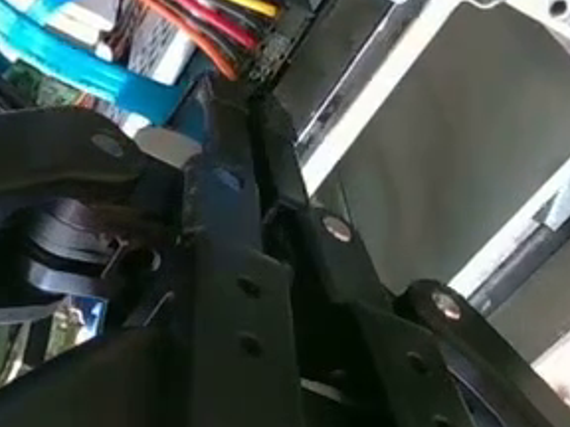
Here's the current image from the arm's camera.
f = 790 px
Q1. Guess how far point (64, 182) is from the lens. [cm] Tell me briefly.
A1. Judging by eye, point (64, 182) is 10.2cm from the camera.

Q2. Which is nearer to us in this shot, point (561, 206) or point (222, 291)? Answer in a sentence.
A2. Measured from the camera, the closer of point (561, 206) and point (222, 291) is point (222, 291).

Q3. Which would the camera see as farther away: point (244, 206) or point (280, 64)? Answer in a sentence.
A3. As for point (244, 206) and point (280, 64), the farther away is point (280, 64).

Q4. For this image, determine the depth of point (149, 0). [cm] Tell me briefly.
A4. Judging by eye, point (149, 0) is 14.8cm from the camera.

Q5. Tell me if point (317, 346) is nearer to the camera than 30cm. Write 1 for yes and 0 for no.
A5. 1

